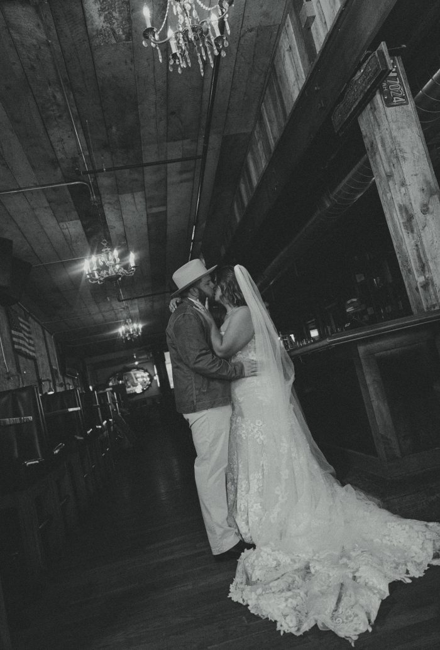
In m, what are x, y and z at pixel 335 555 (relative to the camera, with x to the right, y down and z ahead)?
(0.52, 1.03, 2.14)

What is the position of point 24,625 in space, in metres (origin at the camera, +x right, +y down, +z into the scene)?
(-0.98, 1.51, 2.40)

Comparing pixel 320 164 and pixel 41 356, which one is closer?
pixel 320 164

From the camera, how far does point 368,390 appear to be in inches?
104

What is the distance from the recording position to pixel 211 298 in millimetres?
3064

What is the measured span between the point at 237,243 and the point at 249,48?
281cm

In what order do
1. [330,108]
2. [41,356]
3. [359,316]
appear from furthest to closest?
[41,356], [359,316], [330,108]

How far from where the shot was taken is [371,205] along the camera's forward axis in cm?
539

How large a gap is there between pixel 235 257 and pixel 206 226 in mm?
629

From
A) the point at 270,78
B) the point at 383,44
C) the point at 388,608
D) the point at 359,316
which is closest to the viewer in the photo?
the point at 388,608

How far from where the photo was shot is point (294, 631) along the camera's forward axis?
1.72 metres

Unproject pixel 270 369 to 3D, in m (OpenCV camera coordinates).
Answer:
(0.29, 0.26, 2.77)

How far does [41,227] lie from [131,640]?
5136 millimetres

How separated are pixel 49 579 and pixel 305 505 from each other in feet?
5.80

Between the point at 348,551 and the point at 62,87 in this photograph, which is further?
the point at 62,87

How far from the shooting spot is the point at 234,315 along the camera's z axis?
9.32 ft

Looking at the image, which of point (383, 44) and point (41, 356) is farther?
point (41, 356)

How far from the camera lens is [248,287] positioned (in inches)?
112

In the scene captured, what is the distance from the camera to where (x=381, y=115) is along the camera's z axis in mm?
2852

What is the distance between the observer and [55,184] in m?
4.81

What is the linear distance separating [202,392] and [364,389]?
36.1 inches

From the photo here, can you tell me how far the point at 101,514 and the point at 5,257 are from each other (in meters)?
3.01

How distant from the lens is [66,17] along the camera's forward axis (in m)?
3.20
